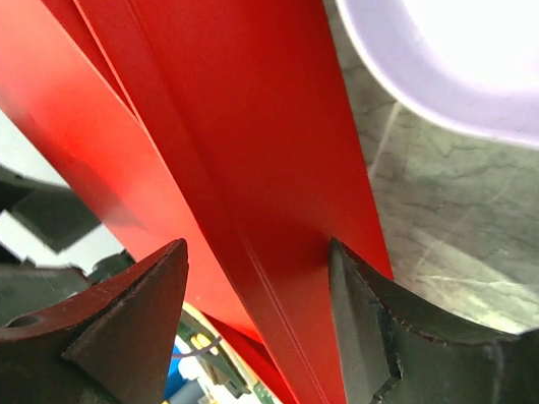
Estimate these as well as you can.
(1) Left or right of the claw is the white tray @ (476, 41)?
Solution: Right
